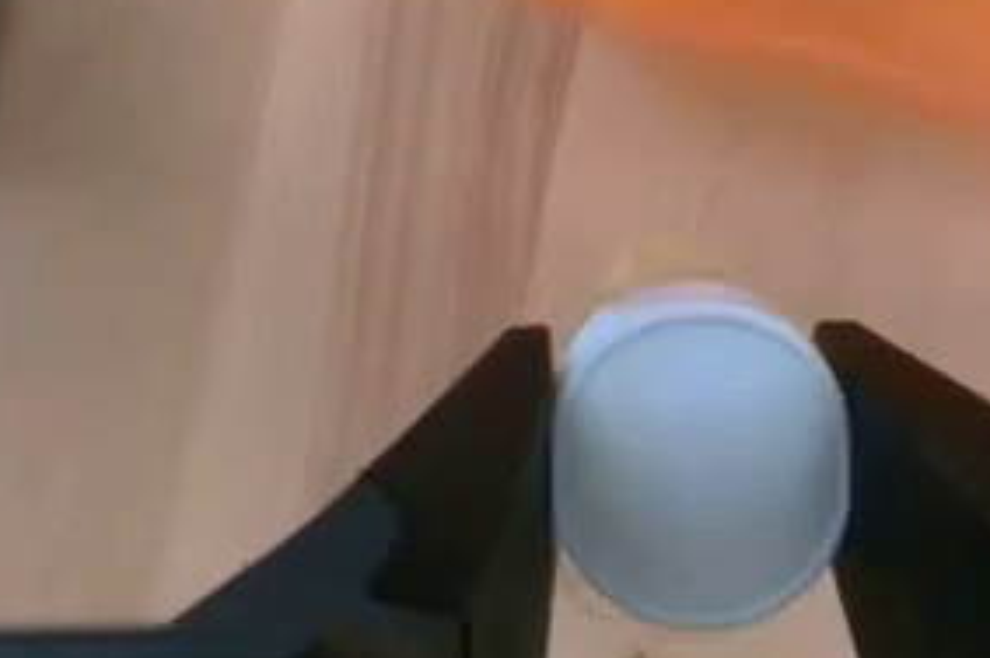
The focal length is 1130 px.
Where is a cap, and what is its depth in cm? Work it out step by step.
Position in the image: (697, 414)
Edge pixels: (701, 285), (701, 628)
Apparent size = 628 - 285 = 343 px
Real size ~ 2.7 cm
Distance = focal length * real size / apparent size = 1130 * 2.7 / 343 = 8.9 cm
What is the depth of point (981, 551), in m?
0.068
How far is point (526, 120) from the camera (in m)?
0.177
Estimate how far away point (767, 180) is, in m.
0.176
